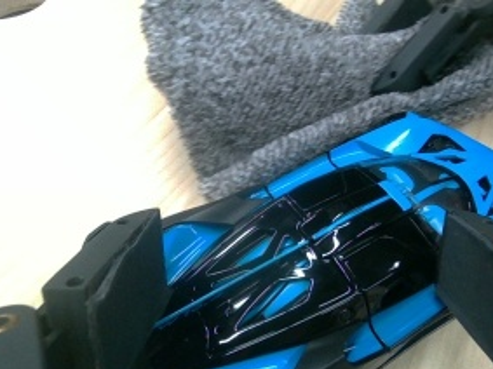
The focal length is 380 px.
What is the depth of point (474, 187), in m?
0.12
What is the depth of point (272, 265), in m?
0.10
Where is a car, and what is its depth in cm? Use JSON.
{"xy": [302, 256], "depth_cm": 9.5}
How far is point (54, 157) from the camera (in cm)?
16.2
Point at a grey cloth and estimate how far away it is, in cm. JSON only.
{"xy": [263, 73], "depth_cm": 13.1}
